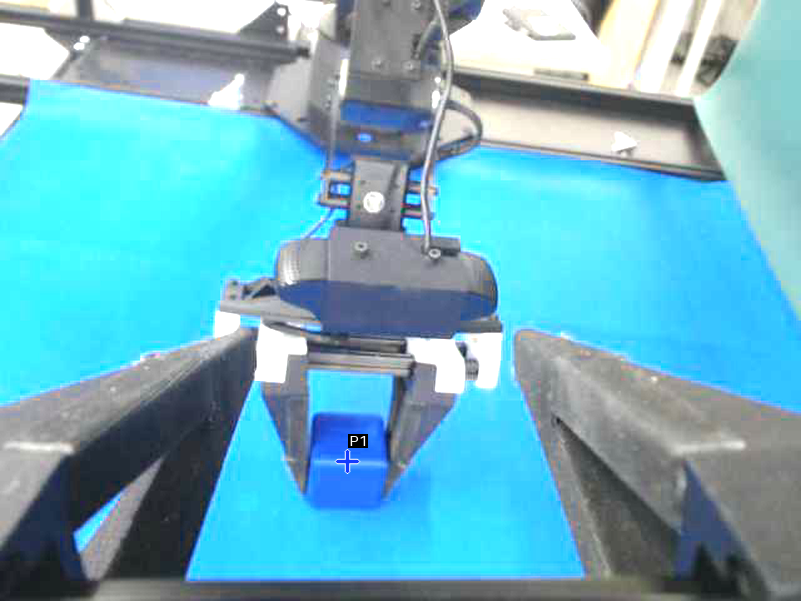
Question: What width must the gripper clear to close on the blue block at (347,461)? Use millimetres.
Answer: 40

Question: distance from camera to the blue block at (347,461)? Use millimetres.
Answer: 420

